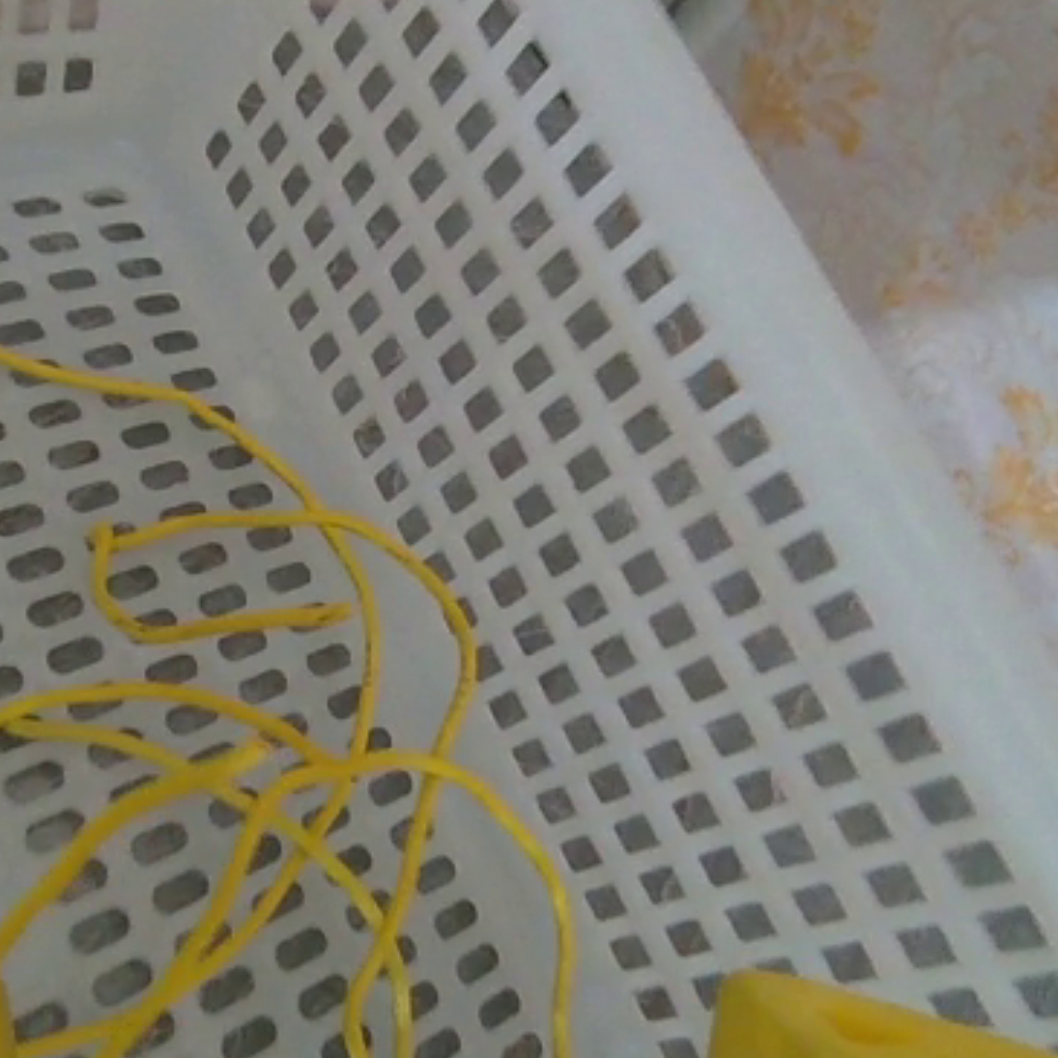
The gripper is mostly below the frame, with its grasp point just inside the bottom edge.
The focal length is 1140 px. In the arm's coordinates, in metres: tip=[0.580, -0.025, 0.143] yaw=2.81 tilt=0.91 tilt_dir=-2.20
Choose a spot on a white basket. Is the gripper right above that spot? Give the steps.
White basket: pixel (392, 186)
Going straight down, the gripper lands at: (132, 1053)
Offset right in the picture ≈ 0.028 m
Offset up in the picture ≈ 0.152 m
Picture right, in the arm's axes = (cos(yaw), sin(yaw)) = (cos(2.81), sin(2.81)) = (-0.946, 0.326)
Picture up, in the arm's axes = (-sin(yaw), cos(yaw)) = (-0.326, -0.946)
Move = offset right × picture right + offset up × picture up = 0.028 × (-0.946, 0.326) + 0.152 × (-0.326, -0.946) = (-0.076, -0.135) m
New position = tip + move = (0.580, -0.025) + (-0.076, -0.135) = (0.504, -0.160) m
Length of the move = √((-0.076)² + (-0.135)²) = 0.155 m
Lined up (within 0.02 m)? 0.155 ≥ 0.02, so no
